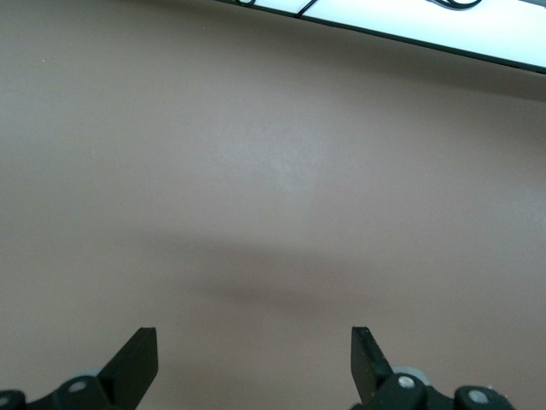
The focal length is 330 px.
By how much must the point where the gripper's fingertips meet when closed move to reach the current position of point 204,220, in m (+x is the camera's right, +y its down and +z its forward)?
(-0.112, -0.042, 0.402)

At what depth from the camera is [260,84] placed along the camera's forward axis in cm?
55.9

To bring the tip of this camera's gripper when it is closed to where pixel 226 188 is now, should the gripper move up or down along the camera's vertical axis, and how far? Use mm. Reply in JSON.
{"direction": "up", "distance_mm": 97}

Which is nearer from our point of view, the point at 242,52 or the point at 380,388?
the point at 380,388

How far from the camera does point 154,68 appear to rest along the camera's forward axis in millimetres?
555

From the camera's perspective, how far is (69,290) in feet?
1.859

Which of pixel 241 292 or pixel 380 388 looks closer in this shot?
pixel 380 388

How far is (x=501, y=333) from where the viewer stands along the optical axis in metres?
0.583

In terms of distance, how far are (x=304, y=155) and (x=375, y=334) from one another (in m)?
0.336

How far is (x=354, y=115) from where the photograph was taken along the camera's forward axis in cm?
56.5

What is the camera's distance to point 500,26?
56.6 cm

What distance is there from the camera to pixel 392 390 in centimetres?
10.1

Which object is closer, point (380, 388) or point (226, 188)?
point (380, 388)

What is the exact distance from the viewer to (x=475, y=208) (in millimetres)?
574

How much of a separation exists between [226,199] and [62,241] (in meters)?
0.291

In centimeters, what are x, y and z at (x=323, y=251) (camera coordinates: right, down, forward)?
(8.3, 7.4, 57.2)

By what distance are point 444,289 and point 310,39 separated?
492 millimetres

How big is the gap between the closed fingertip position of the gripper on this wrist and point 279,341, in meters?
0.446

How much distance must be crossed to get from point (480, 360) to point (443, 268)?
7.11 inches

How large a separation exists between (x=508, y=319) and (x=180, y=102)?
687 mm

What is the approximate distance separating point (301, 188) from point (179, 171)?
0.688ft

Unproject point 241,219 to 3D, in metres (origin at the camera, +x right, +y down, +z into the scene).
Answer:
(-0.059, 0.019, 0.568)

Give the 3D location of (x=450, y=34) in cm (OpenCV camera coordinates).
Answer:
(30.5, -30.3, 57.0)

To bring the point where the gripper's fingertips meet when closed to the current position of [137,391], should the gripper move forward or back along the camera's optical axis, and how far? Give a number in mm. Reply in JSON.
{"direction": "back", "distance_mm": 34}

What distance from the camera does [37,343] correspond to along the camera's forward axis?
1.865ft
